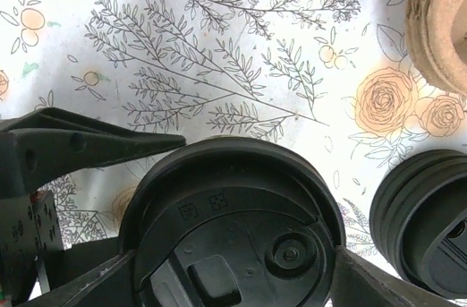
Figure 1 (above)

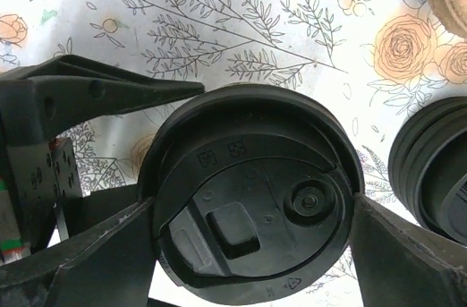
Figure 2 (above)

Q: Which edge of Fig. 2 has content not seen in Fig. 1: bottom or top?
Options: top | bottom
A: bottom
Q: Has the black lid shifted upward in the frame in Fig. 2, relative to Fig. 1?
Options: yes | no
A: yes
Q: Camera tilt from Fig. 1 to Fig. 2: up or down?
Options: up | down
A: down
